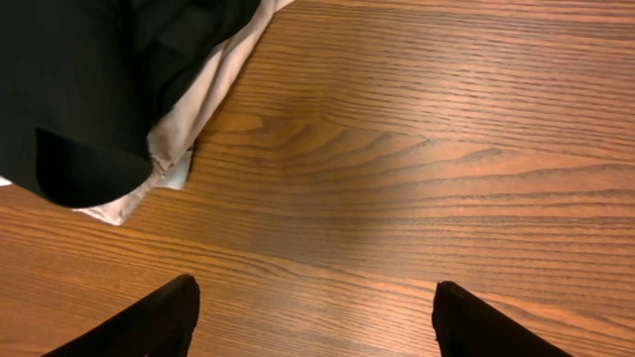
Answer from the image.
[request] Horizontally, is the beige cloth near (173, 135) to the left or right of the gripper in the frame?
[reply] left
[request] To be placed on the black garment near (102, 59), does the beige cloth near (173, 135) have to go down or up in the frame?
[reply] up
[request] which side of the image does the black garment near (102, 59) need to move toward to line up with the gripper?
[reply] right
